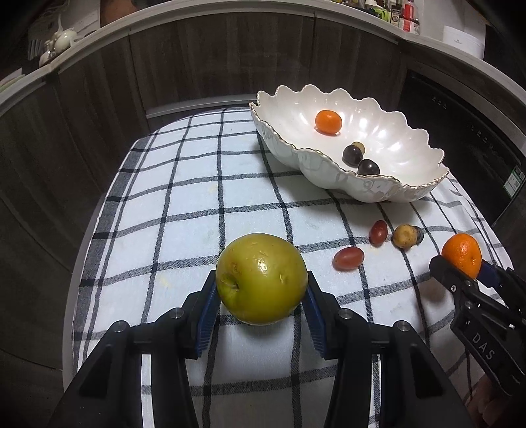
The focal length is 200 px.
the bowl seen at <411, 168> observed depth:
23.3 cm
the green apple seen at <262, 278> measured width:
4.3 cm
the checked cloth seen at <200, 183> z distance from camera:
22.4 cm
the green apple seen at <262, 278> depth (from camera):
8.1 cm
